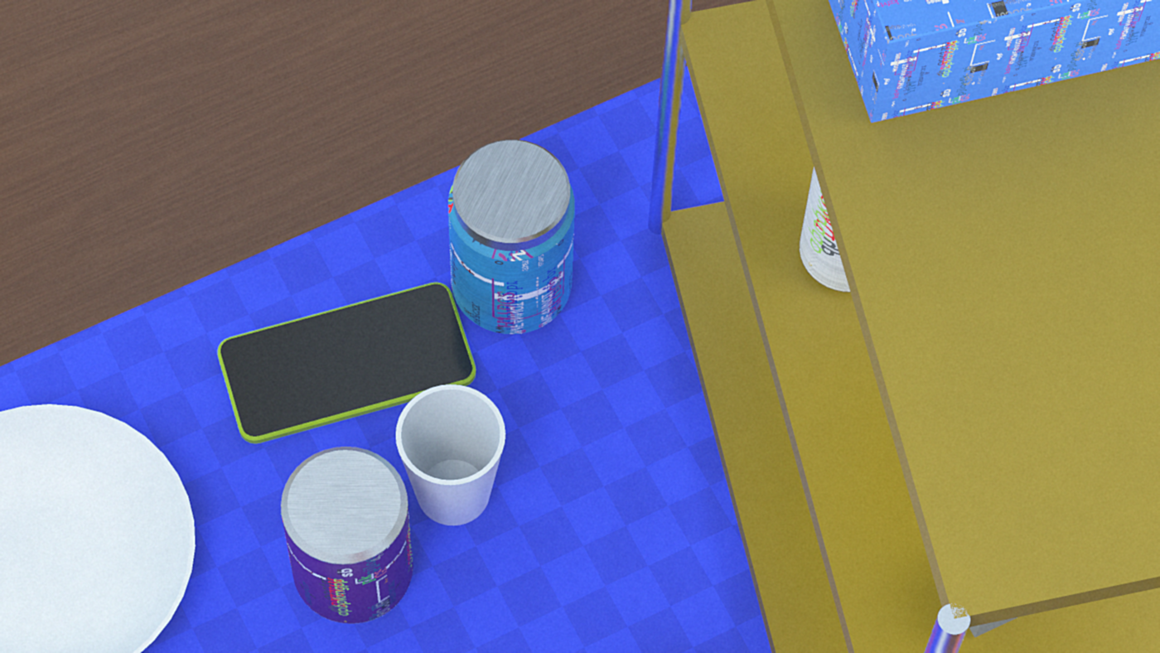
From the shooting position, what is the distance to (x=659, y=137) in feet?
6.097

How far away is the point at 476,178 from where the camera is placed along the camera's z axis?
184.0cm

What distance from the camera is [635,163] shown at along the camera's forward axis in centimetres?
199.4

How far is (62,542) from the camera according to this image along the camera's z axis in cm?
186.7

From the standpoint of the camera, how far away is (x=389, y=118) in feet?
9.280

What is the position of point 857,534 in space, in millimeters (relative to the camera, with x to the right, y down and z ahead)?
(147, 110, 1603)

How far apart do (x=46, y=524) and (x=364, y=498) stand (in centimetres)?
22.9

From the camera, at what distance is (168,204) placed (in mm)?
2785

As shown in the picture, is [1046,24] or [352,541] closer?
[1046,24]

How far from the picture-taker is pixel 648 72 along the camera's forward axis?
285.5cm

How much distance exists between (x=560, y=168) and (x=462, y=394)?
15.0 cm

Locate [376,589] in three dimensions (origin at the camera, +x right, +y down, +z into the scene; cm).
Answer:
(-12.1, 15.7, 180.7)

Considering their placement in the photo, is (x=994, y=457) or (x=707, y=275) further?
(x=707, y=275)

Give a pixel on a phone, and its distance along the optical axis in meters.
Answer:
[345,362], 1.919 meters

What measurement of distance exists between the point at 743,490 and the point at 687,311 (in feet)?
0.418

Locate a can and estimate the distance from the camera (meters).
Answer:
[348, 534], 1.759 meters

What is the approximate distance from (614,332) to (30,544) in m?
0.391

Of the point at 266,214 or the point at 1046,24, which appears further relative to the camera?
the point at 266,214

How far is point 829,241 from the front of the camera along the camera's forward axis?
161.5 centimetres
